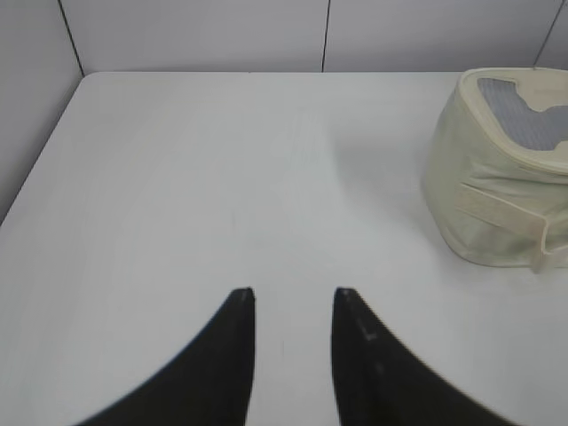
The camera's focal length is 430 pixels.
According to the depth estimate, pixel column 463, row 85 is 38 cm from the camera.
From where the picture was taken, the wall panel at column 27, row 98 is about 52 cm away.
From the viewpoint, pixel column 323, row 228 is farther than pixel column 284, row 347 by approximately 9 cm.
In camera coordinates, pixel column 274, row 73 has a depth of 66 cm.
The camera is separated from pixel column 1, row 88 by 47 cm.
